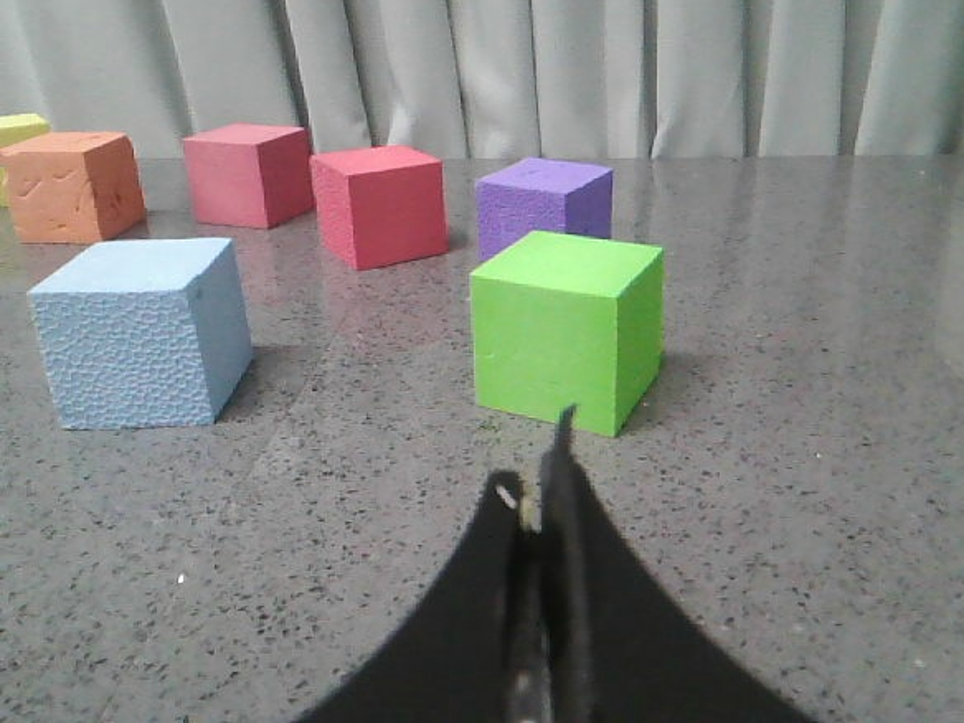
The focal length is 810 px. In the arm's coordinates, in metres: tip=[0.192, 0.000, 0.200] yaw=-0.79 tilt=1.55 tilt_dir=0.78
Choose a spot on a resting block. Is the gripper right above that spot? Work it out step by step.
Resting block: pixel (141, 319)
Going straight down, the gripper lands: below the picture
Gap right in the picture ≈ -0.152 m
Gap up in the picture ≈ 0.193 m
Picture right, in the arm's axes = (cos(yaw), sin(yaw)) = (cos(-0.79), sin(-0.79)) = (0.704, -0.710)
Picture up, in the arm's axes = (-sin(yaw), cos(yaw)) = (0.710, 0.704)
Move = gap right × picture right + gap up × picture up = -0.152 × (0.704, -0.710) + 0.193 × (0.710, 0.704) = (0.030, 0.244) m
Goal = tip + move = (0.192, 0.000) + (0.030, 0.244) = (0.222, 0.244) m
Length of the move = √(0.030² + 0.244²) = 0.246 m
Lined up (within 0.02 m)? 0.246 ≥ 0.02, so no
